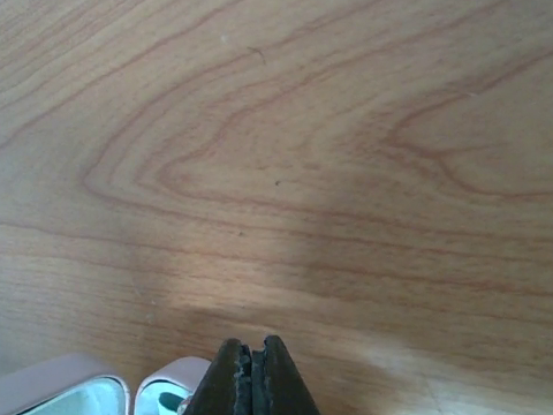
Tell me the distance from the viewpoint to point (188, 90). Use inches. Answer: Approximately 4.6 inches
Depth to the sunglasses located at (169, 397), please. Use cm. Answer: Approximately 12.2 centimetres
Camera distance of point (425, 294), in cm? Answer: Approximately 9.4 centimetres
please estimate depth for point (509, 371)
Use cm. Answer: Approximately 8.8 centimetres
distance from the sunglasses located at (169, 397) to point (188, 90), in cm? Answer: Approximately 8.3 centimetres
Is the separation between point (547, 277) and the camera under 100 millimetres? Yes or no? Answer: Yes
